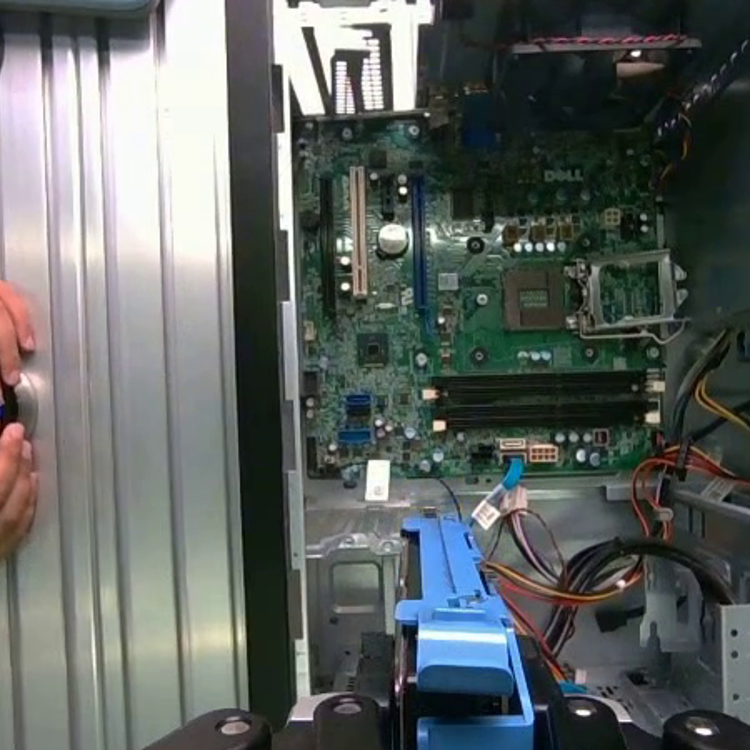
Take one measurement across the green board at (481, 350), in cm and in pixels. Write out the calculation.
Actual size ≈ 22.0 cm
Edges: (477, 151), (484, 472)
Size in pixels = √((484 - 477)² + (472 - 151)²) = 321 px
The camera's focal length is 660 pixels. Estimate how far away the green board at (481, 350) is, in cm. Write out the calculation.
Distance from the camera = focal length × actual size / size in pixels = 660 × 22.0 / 321 = 45.2 cm
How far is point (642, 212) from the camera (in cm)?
44.8
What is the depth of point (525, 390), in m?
0.445
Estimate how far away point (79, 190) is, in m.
0.466
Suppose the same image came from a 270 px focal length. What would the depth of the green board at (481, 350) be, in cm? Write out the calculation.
Distance from the camera = focal length × actual size / size in pixels = 270 × 22.0 / 321 = 18.5 cm
